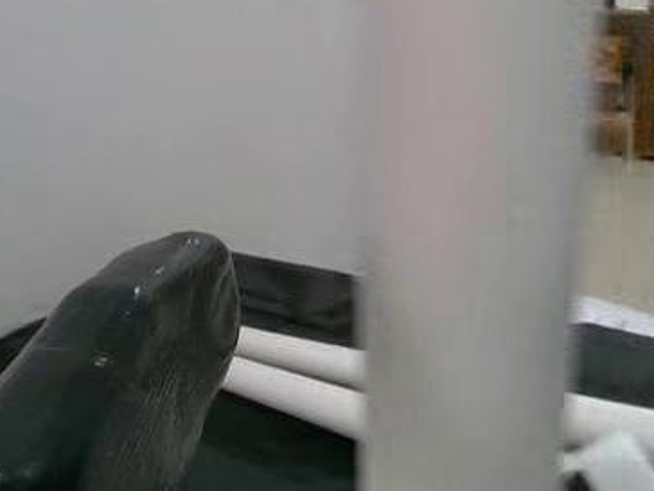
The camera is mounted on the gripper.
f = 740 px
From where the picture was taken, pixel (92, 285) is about 8.0 centimetres away.
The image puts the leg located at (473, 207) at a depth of 8.7 centimetres.
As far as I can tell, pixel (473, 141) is 8.6 centimetres from the camera.
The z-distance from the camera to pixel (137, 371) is 6.8 centimetres.
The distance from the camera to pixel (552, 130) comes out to 8.5 centimetres.
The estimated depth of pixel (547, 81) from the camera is 8.4 centimetres.
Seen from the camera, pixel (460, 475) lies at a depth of 9.9 centimetres.
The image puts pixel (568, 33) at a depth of 8.2 centimetres.
